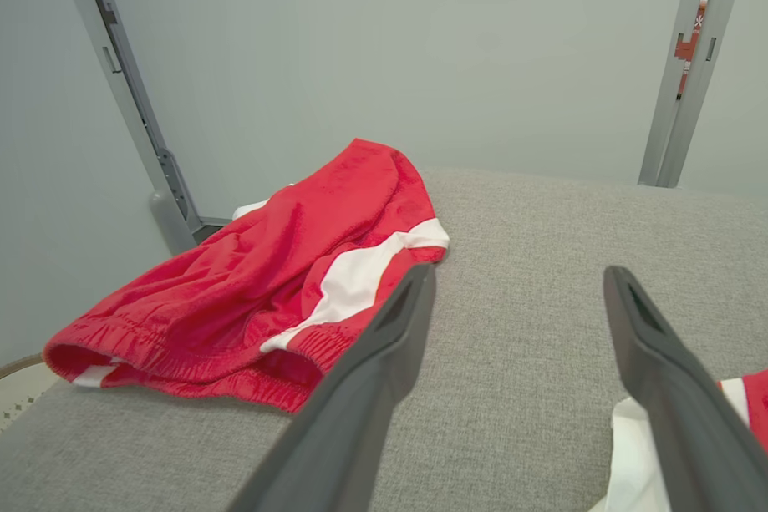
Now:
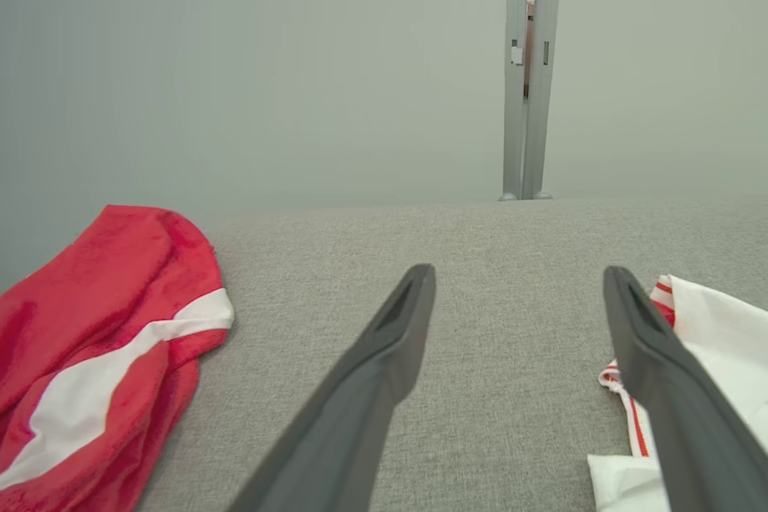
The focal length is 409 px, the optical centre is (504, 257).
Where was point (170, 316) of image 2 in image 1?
[407, 231]
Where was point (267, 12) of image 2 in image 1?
out of view
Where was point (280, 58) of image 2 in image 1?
[461, 34]
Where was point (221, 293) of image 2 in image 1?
[437, 221]
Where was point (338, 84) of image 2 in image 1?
[506, 62]
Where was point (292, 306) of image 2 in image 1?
[489, 242]
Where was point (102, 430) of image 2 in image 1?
[372, 302]
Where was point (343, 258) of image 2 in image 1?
[524, 212]
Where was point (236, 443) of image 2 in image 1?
[463, 333]
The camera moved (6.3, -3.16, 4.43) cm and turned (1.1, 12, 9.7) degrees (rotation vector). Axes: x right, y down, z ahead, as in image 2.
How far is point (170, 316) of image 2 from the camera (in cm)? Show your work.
Match in image 1: (407, 231)
Lens distortion: too large to triangulate
Depth ≈ 24.1 cm
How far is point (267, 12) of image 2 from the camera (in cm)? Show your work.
Match in image 1: out of view, so can't triangulate
Depth ≈ 55.8 cm
